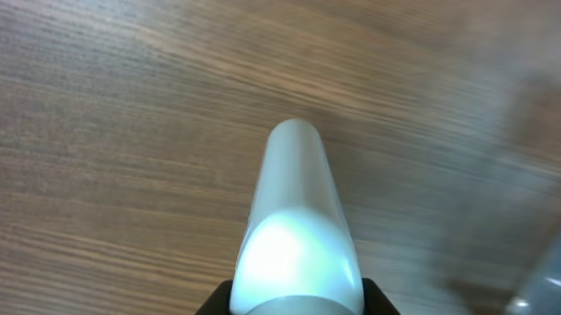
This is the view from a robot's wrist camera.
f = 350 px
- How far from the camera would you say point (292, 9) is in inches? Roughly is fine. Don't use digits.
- Seven inches.
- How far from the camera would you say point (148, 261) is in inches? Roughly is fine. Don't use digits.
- Nine inches.
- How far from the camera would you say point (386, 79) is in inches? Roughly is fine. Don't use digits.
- Eight inches.
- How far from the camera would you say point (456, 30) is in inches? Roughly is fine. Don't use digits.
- Eight inches.
